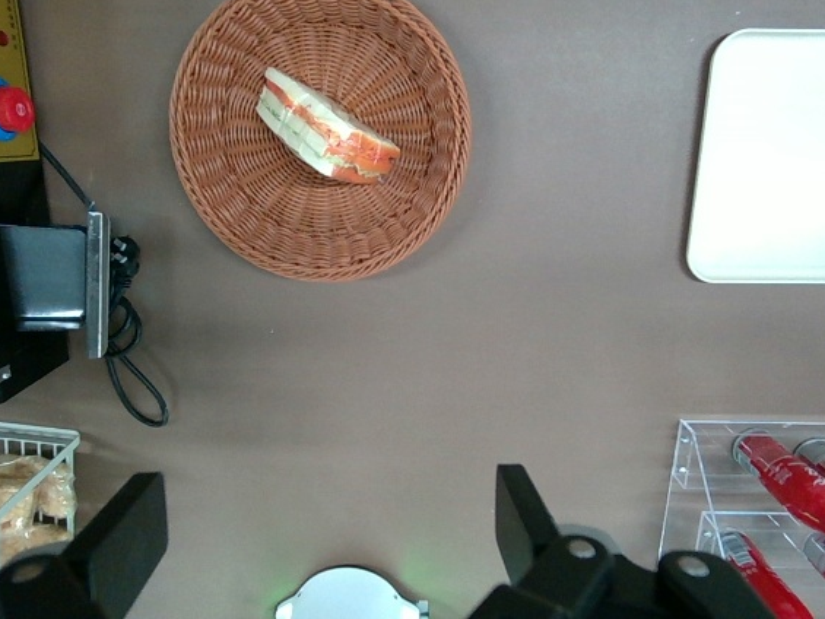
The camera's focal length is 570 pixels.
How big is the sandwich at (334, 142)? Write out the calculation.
True span ≈ 13.9 cm
Edge pixels: (262, 94), (380, 174)
Span in the image = √((380 - 262)² + (174 - 94)²) = 143 px
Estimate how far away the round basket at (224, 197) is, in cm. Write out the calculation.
True span ≈ 29.2 cm
Edge pixels: (170, 126), (470, 126)
Span in the image = 470 - 170 = 300 px
Distance from the camera = focal length × true span / span in the image = 570 × 29.2 / 300 = 55.5 cm
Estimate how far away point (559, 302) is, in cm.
64.3
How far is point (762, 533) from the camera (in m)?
0.713
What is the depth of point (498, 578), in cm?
73.5
